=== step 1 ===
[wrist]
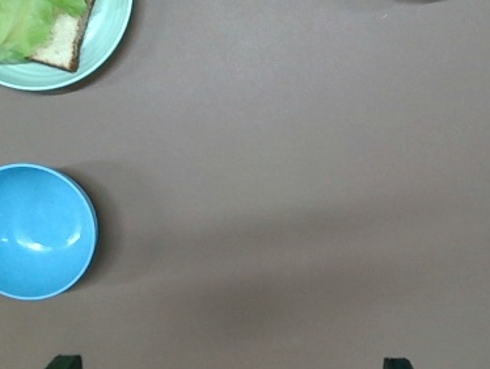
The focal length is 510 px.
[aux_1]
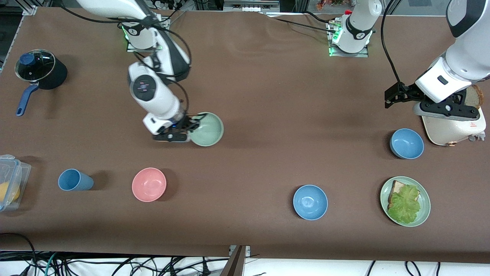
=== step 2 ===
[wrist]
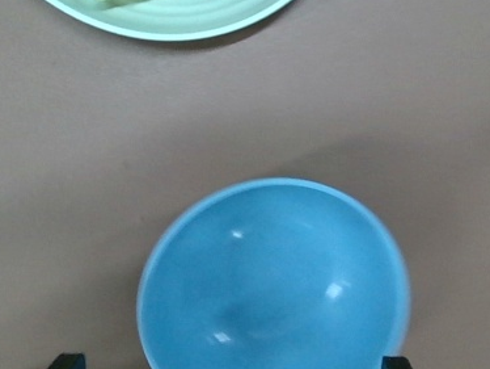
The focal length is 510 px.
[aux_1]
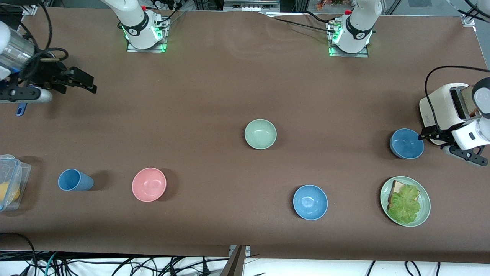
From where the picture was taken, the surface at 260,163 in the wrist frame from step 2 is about 0.29 metres away.
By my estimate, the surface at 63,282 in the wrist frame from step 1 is 0.51 metres from the camera.
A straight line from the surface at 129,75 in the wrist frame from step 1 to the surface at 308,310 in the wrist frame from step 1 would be 0.31 metres long.
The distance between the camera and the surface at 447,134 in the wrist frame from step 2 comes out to 0.29 metres.
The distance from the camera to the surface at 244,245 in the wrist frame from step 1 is 0.54 metres.
